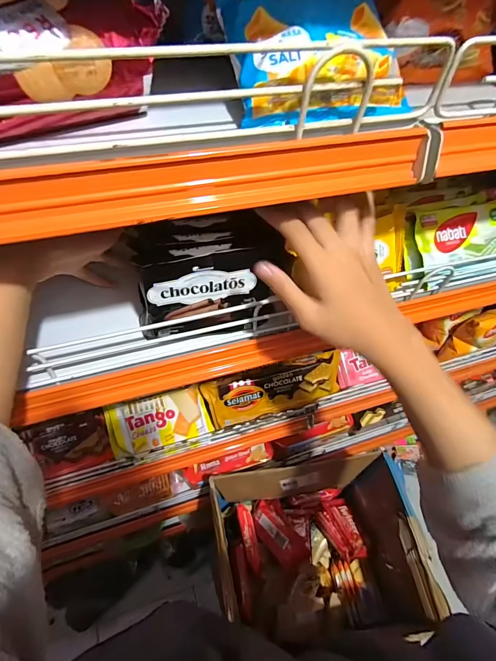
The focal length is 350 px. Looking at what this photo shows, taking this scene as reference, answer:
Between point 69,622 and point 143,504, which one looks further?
point 69,622

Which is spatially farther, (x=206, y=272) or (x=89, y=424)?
(x=89, y=424)

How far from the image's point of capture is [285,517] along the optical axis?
75.4 cm

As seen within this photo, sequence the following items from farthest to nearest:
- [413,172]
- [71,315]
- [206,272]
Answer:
1. [71,315]
2. [206,272]
3. [413,172]

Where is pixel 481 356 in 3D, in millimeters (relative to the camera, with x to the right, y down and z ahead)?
(463, 51, 690)

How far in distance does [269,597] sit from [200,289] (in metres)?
0.632

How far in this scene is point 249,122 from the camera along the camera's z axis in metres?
0.212

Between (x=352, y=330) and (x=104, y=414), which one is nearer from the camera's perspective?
(x=352, y=330)

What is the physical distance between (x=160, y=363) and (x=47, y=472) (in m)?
0.267

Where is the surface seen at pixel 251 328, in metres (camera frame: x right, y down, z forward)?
(0.004, -0.003, 0.371)

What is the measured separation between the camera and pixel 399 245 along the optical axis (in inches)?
15.13

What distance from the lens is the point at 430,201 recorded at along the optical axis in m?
0.460

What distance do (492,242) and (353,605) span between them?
0.789 metres

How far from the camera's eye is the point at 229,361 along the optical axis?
0.386 meters

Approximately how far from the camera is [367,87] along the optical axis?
0.207 metres

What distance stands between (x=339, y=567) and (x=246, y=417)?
0.524 meters

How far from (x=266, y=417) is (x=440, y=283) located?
1.001 feet

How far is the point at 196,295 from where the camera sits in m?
0.336

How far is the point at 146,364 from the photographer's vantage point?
0.367m

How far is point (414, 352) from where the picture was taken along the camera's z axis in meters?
0.272

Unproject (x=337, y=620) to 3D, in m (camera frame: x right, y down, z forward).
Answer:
(0.167, 0.542, 0.651)

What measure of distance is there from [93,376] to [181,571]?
3.251 ft

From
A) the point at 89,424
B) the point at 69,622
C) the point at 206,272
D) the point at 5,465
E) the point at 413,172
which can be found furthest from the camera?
the point at 69,622
